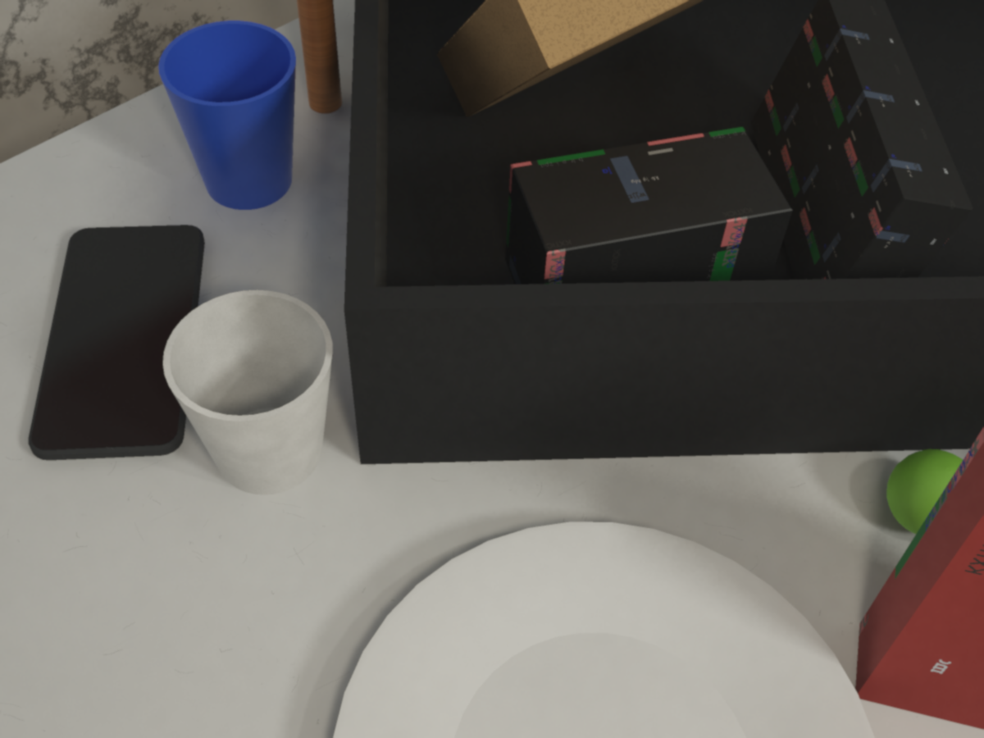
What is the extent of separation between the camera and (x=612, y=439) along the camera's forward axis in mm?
586

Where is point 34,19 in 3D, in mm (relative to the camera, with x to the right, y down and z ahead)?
(-345, -264, 884)

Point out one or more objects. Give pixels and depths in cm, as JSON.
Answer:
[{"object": "box", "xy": [647, 214], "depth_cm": 59.8}]

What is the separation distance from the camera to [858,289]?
1.685 feet

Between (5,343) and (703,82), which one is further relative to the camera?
(703,82)

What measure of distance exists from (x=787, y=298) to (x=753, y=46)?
35.8cm

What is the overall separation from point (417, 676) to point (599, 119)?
39.6 centimetres

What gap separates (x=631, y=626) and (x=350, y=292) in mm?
198

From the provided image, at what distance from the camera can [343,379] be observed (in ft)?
2.050

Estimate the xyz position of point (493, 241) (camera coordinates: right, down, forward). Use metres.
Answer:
(0.001, -0.075, 0.686)

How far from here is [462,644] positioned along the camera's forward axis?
0.524 m

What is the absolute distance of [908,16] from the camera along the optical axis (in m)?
0.834

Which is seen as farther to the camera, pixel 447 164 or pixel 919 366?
pixel 447 164

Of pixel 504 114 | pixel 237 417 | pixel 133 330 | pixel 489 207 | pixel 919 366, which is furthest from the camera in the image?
pixel 504 114

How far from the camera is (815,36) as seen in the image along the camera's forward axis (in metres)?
0.673

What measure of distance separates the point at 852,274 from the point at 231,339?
12.50 inches

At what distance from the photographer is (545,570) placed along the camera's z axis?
54.3 centimetres

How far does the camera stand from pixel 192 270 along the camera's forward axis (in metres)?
0.658
